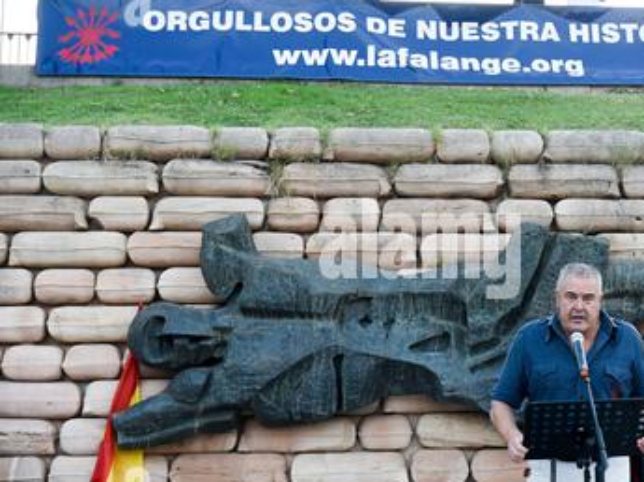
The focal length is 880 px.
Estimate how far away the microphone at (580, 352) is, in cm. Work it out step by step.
Opposite edges: (576, 331), (584, 379)
Real size across the line of sight ≈ 18.8 cm
Size in pixels = sqrt((584 - 576)^2 + (379 - 331)^2) = 49 px
Distance from the camera = focal length * real size / size in pixels = 880 * 18.8 / 49 = 337.6 cm
